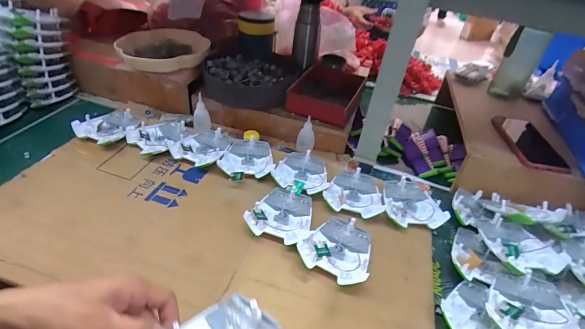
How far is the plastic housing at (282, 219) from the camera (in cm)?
53.0
